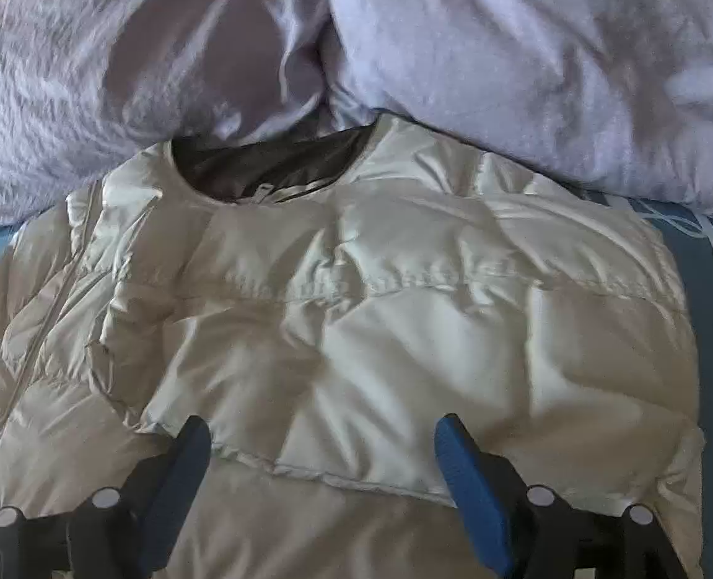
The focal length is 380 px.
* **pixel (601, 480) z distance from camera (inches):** 4.2
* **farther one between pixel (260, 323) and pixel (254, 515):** pixel (260, 323)
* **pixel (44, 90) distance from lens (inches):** 9.7
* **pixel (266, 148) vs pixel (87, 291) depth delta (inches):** 3.1
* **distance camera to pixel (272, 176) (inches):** 11.5
